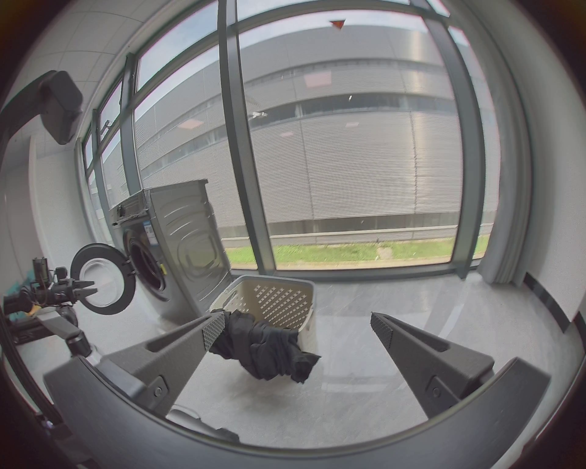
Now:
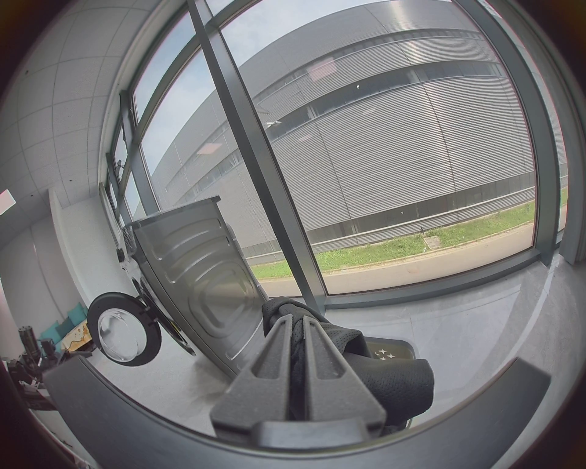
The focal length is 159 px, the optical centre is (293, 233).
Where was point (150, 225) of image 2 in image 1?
[159, 193]
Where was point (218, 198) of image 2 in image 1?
[206, 181]
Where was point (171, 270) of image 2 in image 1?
[168, 228]
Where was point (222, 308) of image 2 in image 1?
[200, 263]
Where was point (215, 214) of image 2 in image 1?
[201, 193]
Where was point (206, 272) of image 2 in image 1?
[190, 234]
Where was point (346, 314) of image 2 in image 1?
hidden
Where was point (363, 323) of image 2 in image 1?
hidden
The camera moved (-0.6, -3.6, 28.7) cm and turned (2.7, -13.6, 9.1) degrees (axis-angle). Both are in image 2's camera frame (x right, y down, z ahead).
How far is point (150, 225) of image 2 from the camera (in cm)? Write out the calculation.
Same point in image 1: (159, 193)
Lens distortion: too large to triangulate
Depth ~ 38.6 cm
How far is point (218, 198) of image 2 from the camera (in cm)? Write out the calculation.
Same point in image 1: (206, 181)
Lens distortion: too large to triangulate
Depth ~ 65.1 cm
